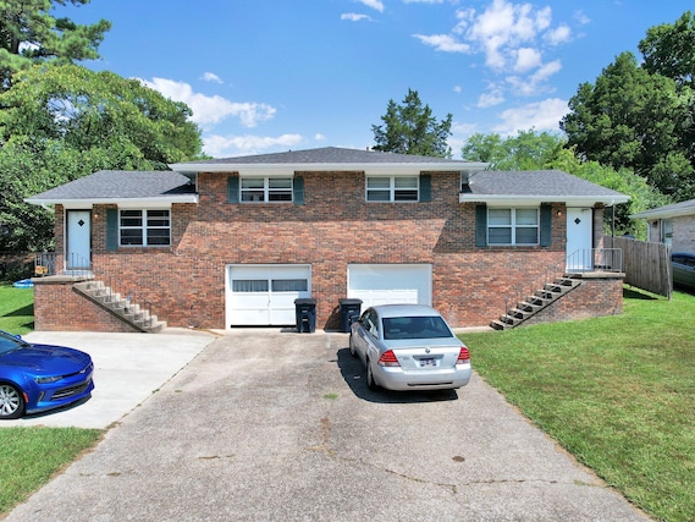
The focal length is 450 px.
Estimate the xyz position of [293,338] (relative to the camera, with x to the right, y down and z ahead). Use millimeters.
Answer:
(-1650, 2349, 13680)

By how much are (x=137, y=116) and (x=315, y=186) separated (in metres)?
17.6

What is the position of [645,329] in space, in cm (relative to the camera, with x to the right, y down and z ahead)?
(771, 177, 1185)

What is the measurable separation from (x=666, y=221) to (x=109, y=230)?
2531 centimetres

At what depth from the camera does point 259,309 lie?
1526 centimetres

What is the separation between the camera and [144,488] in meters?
4.78

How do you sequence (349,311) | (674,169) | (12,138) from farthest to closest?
(674,169) → (12,138) → (349,311)

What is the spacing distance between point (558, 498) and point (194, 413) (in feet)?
17.3

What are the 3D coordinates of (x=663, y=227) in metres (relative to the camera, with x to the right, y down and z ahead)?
(15.95, -1.67, 23.12)

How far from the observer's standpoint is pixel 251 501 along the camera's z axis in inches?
177

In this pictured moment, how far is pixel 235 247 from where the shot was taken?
15.0 meters

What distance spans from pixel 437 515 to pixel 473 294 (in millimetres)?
11528

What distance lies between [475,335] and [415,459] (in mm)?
8272

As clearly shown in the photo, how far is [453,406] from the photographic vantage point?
7479 mm

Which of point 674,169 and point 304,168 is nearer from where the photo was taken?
point 304,168

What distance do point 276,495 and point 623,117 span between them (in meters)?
47.9

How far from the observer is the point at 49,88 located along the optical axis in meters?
24.4

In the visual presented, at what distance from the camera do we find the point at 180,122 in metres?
45.7

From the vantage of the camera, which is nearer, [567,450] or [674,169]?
[567,450]

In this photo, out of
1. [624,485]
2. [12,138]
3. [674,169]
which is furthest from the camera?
[674,169]

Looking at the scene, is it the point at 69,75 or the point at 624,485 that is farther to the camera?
the point at 69,75

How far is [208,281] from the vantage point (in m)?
15.0

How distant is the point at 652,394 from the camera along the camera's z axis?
7.49 metres
